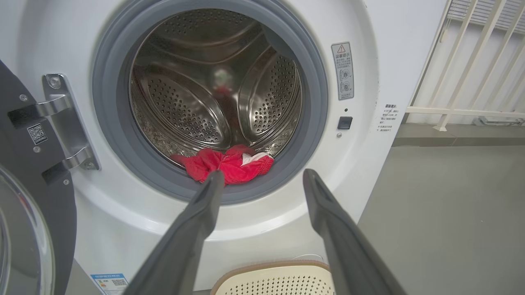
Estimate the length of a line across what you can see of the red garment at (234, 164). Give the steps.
True size ≈ 17.0 cm
Edges: (186, 170), (273, 160)
Apparent size = √((273 − 186)² + (170 − 160)²) = 88 px
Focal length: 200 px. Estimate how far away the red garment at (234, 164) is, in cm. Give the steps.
Depth = focal length × true size ÷ apparent size = 200 × 17.0 ÷ 88 = 38.6 cm
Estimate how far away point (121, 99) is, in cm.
26.8
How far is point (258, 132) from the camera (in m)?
0.67
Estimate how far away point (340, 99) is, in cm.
30.9
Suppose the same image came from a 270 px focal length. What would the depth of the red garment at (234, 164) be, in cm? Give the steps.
Depth = focal length × true size ÷ apparent size = 270 × 17.0 ÷ 88 = 52.2 cm
